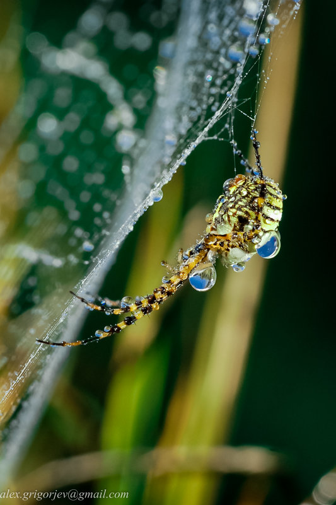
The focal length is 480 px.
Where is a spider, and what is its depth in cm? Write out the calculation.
Location: (220, 239)
Edges: (53, 345), (278, 188)
Apparent size = sqrt((278 - 53)^2 + (345 - 188)^2) = 274 px
Physical size: about 3.2 cm
Distance = focal length * physical size / apparent size = 480 * 3.2 / 274 = 5.6 cm
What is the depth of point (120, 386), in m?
0.08
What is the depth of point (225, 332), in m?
0.08
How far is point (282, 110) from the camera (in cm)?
7.3
